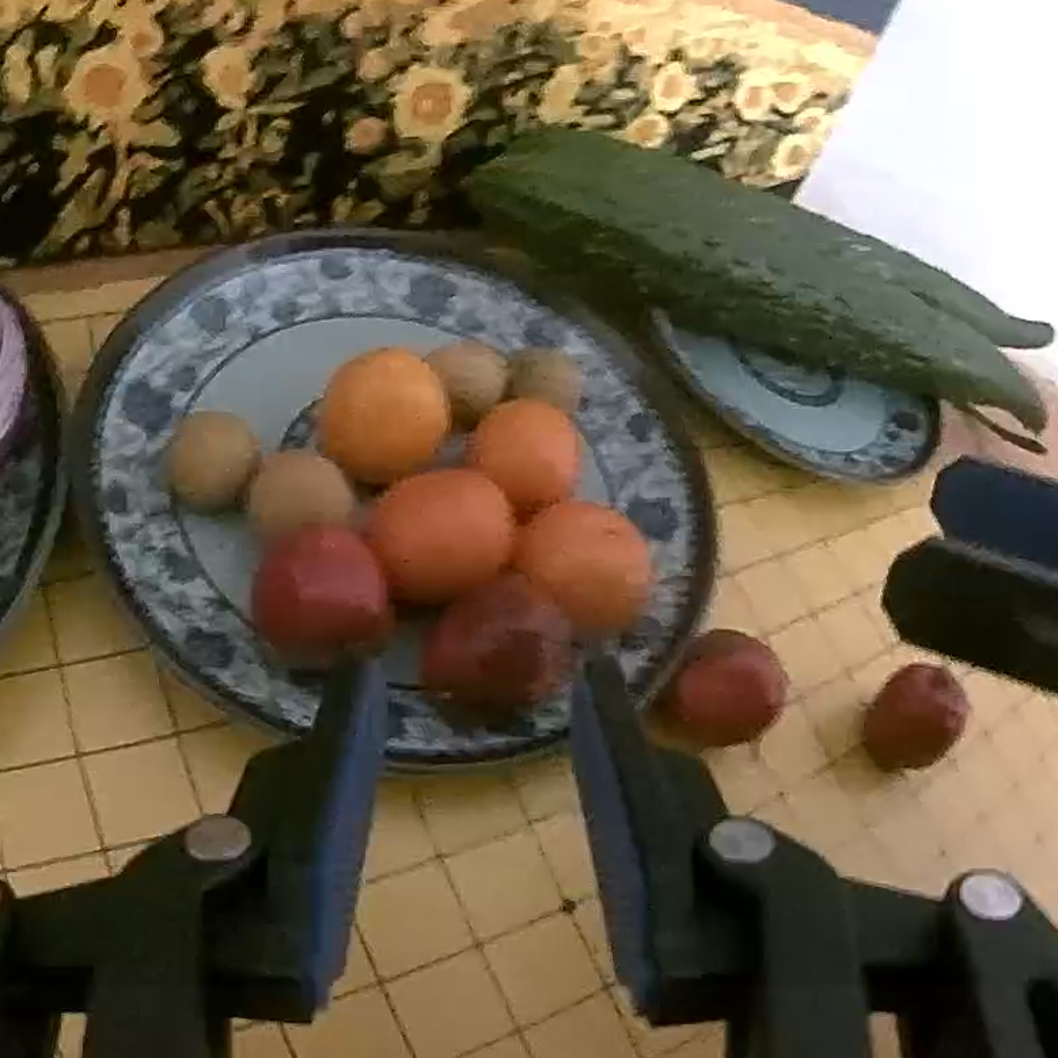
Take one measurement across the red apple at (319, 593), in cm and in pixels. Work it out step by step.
Real span ≈ 3.0 cm
Edge pixels: (251, 613), (385, 576)
Span in the image = √((385 - 251)² + (613 - 576)²) = 139 px
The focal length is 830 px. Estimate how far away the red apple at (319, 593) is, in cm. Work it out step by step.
Distance = focal length × real span / span in the image = 830 × 3.0 / 139 = 17.9 cm
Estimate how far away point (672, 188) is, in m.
0.279
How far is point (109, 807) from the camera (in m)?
0.157
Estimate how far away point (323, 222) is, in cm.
28.8
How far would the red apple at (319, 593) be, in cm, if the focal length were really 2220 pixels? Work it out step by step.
Distance = focal length × real span / span in the image = 2220 × 3.0 / 139 = 47.9 cm
